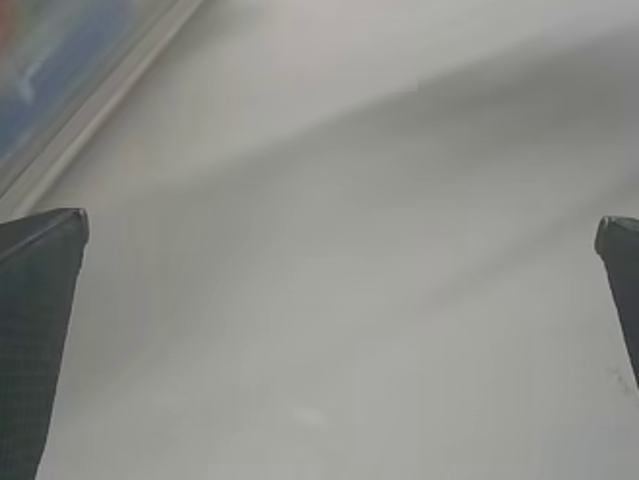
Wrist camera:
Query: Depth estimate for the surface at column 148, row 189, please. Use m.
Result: ~0.350 m
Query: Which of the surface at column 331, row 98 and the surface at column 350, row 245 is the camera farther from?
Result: the surface at column 331, row 98
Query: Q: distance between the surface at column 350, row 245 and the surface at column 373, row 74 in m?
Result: ~0.115 m
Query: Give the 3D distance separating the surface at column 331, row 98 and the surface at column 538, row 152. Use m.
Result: ~0.108 m
